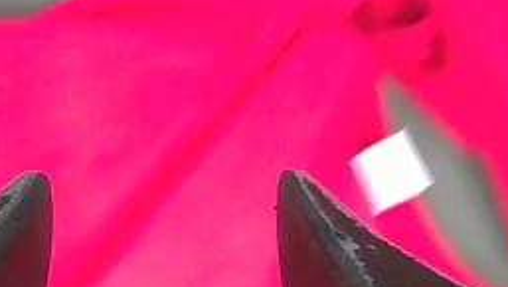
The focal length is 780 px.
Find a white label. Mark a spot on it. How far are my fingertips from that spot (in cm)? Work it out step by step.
Where the fingertips would meet: pixel (162, 187), depth ≈ 14.9 cm
White label: pixel (390, 169), depth ≈ 32.1 cm
Forward = object depth - fingertip depth = 32.1 - 14.9 = 17.2 cm
Right of the fingertips ≈ 9.0 cm
Down from the fingertips ≈ 1.6 cm
Distance = √(forward² + right² + down²) = √(17.2² + 9.0² + 1.6²) = 19.5 cm
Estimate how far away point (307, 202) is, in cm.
12.4
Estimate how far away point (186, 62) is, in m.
0.313
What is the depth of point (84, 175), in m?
0.311
